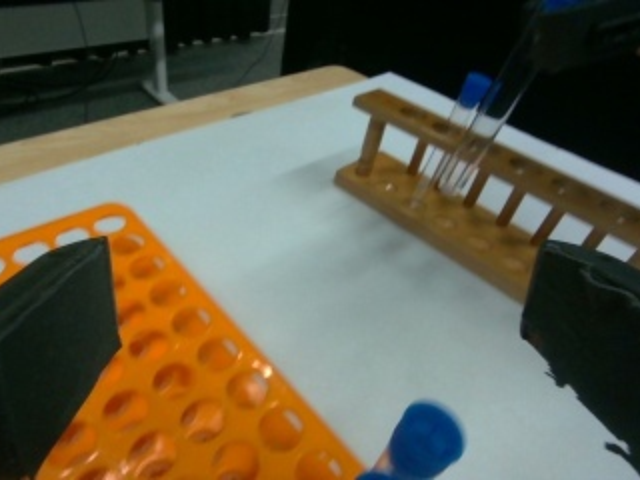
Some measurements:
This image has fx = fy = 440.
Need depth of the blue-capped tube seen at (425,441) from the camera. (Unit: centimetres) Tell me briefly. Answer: 11.1 centimeters.
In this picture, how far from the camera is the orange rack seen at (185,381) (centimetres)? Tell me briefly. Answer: I'd estimate 18.7 centimeters.
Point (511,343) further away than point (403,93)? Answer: No
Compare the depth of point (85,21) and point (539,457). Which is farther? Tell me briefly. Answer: Point (85,21), by depth.
